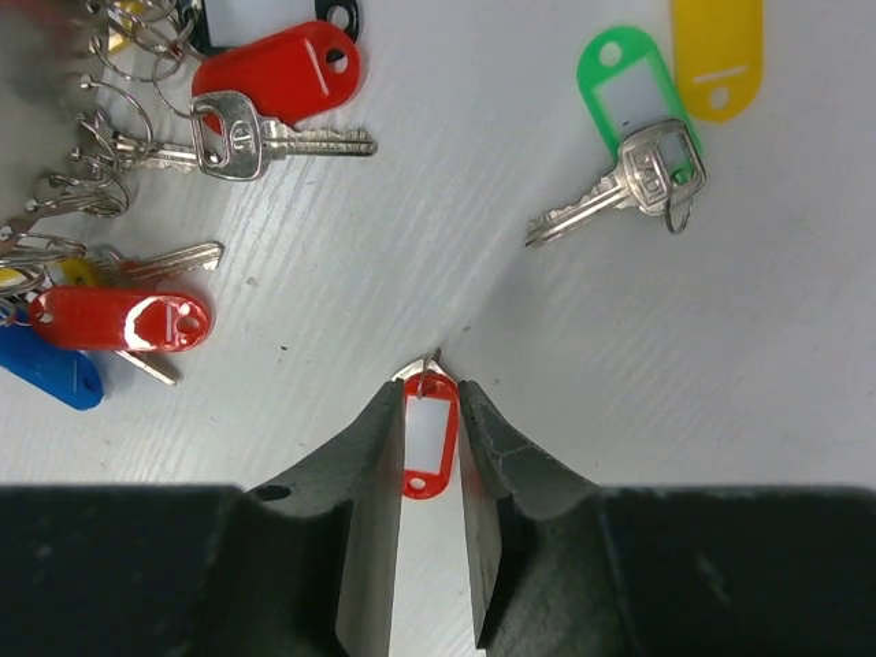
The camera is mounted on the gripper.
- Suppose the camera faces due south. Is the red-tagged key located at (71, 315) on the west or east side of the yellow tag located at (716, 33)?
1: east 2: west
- 1: east
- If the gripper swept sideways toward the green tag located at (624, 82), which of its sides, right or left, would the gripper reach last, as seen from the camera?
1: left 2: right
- 2: right
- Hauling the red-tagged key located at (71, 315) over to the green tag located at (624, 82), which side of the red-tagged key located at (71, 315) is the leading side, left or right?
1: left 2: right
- 2: right
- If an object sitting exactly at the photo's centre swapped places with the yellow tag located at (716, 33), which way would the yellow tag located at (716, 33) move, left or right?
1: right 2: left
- 2: left
